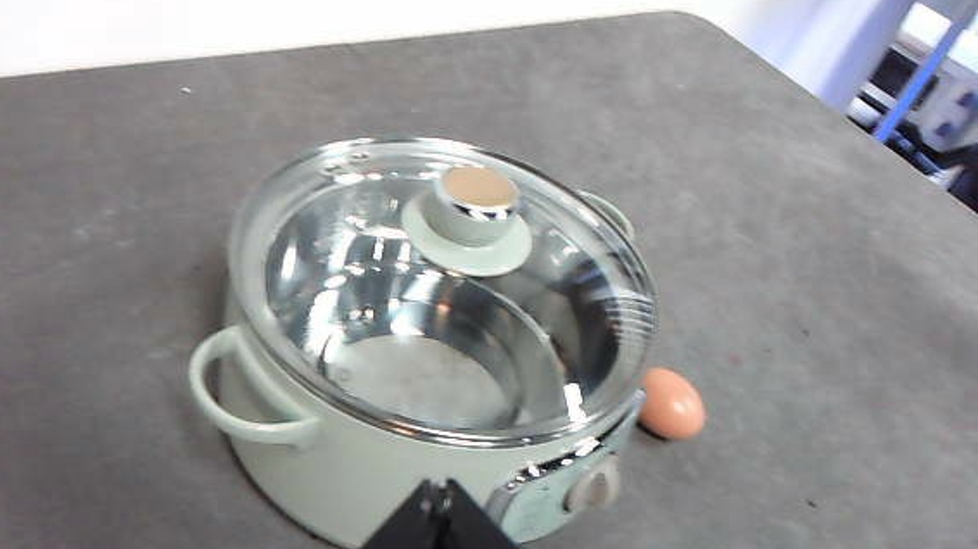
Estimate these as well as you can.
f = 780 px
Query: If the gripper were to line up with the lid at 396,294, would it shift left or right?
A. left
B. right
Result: A
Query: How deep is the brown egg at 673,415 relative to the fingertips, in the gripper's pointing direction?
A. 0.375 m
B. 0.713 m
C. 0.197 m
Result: A
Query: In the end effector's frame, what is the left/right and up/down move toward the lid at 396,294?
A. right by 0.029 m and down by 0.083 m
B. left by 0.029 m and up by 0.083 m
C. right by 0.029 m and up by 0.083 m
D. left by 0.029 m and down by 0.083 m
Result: D
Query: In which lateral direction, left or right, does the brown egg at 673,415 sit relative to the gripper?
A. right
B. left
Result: A
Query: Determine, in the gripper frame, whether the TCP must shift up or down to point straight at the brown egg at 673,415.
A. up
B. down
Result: B
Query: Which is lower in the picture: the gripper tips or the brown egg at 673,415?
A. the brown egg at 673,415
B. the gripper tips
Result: B
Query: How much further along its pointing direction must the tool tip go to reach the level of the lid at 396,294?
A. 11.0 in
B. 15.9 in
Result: B
